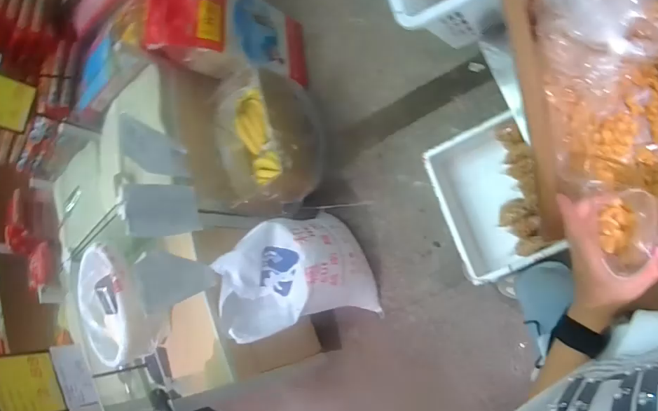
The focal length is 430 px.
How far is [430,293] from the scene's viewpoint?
1.503 meters

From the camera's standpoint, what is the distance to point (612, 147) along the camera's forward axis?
50.3cm

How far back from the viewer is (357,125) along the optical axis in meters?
1.638

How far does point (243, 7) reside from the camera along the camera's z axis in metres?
1.580

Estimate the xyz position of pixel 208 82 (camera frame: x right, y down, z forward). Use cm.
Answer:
(-45.1, -41.1, 147.0)

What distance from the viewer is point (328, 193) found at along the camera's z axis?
5.729ft

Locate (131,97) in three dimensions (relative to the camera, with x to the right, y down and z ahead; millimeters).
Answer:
(-709, -331, 1356)

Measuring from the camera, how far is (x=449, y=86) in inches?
57.15

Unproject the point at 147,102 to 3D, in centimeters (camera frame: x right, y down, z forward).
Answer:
(-65.0, -31.9, 137.8)

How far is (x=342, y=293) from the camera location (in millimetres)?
1456

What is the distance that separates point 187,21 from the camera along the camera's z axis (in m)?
1.368

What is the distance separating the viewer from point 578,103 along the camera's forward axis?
1.699 feet
